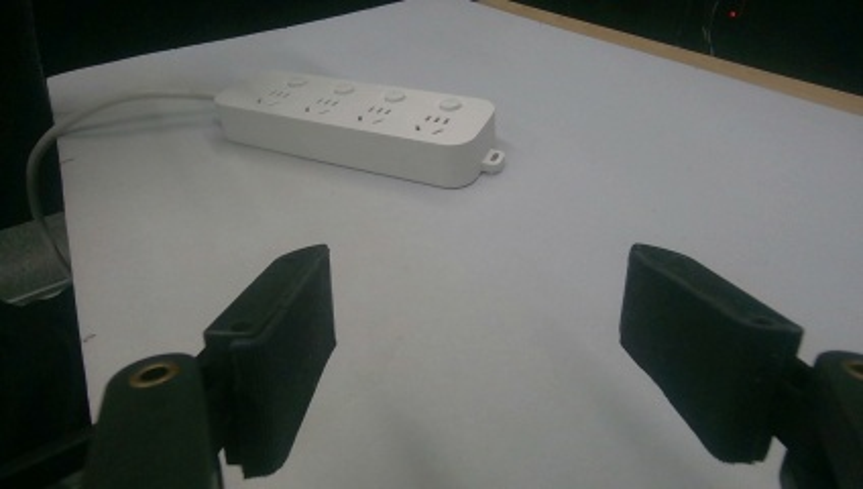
Prompt: In the real world, how long is the white power strip in cm? Answer in a sentence.
Response: The length of the white power strip is about 19.7 cm.

Prompt: Along the viewing direction, how far away is the white power strip in cm? Answer in a sentence.
Response: The distance from the camera to the white power strip is 26.7 cm.

